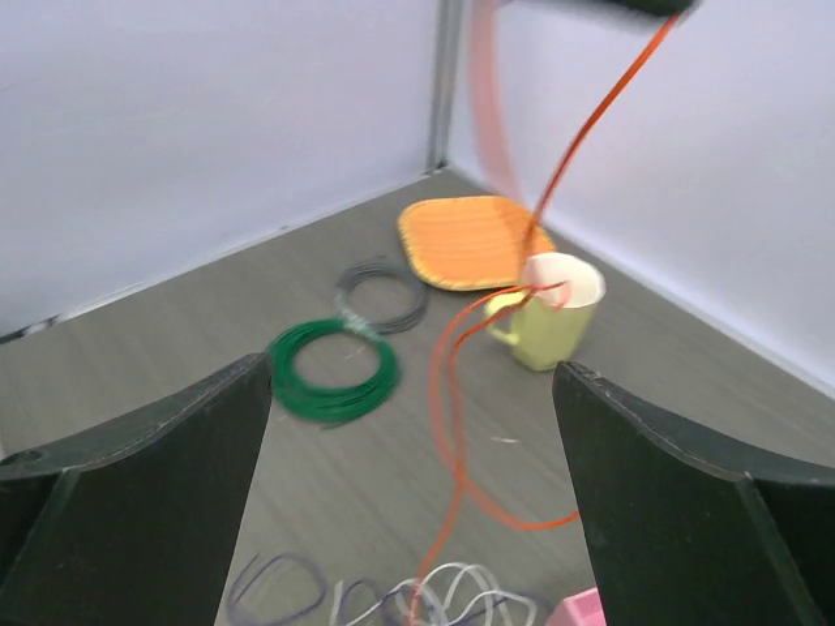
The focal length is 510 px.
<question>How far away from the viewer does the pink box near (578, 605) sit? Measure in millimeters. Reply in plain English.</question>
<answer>That's 337 mm.</answer>
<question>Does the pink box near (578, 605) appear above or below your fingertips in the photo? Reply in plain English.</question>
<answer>The pink box near (578, 605) appears below the fingertips in the photo.</answer>
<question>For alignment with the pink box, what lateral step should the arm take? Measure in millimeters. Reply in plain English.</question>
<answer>Approximately 109 mm right.</answer>
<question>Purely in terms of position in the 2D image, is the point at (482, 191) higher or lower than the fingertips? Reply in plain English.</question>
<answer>The point at (482, 191) is higher in the 2D image.</answer>
